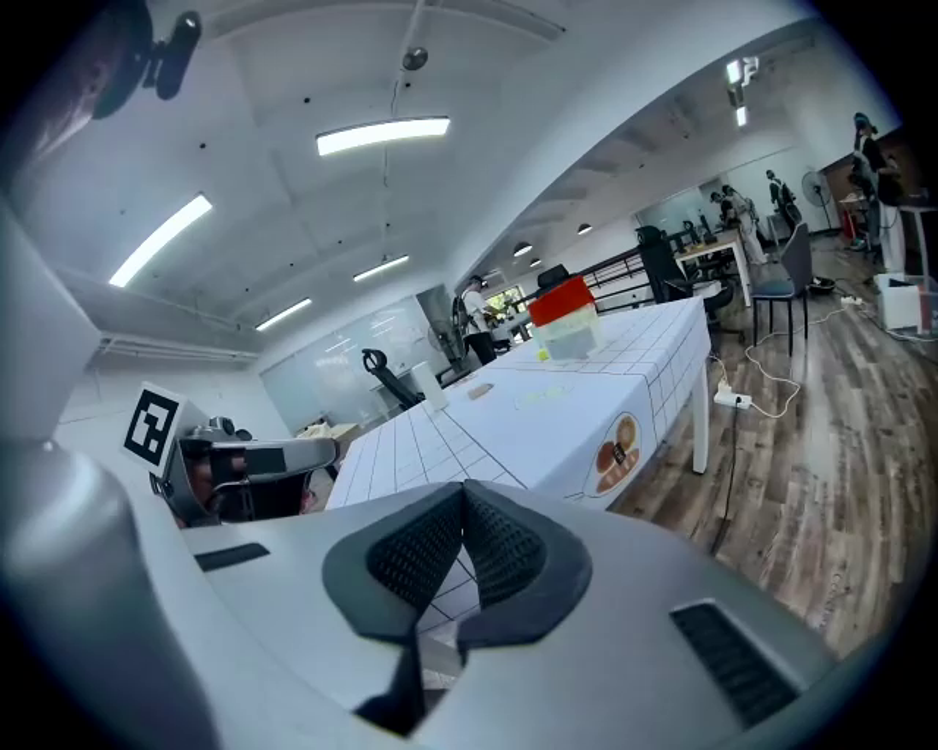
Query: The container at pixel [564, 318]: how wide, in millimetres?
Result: Roughly 175 millimetres
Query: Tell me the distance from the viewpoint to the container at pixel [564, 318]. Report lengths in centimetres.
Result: Roughly 54.9 centimetres
